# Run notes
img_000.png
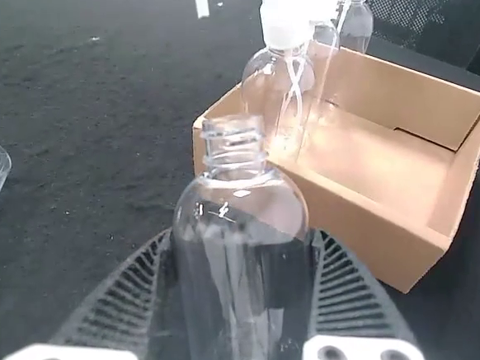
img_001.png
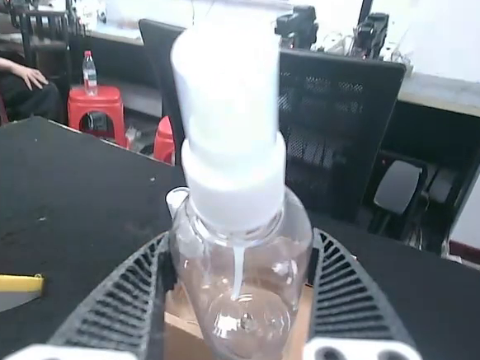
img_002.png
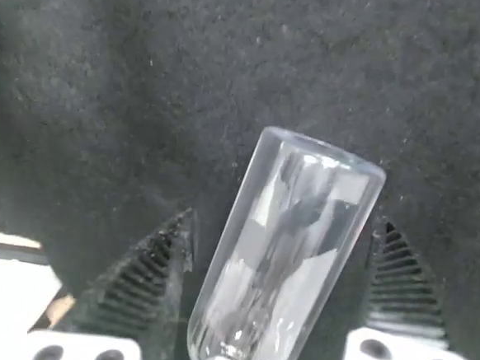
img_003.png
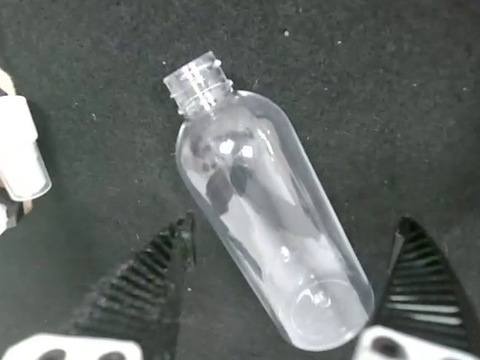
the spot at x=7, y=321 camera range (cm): 20.7
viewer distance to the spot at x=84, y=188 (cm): 16.2
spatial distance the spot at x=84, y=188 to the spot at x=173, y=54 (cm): 7.1
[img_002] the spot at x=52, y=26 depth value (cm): 13.4
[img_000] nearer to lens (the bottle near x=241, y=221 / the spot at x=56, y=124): bottle near x=241, y=221
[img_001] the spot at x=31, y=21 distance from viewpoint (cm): 185.1
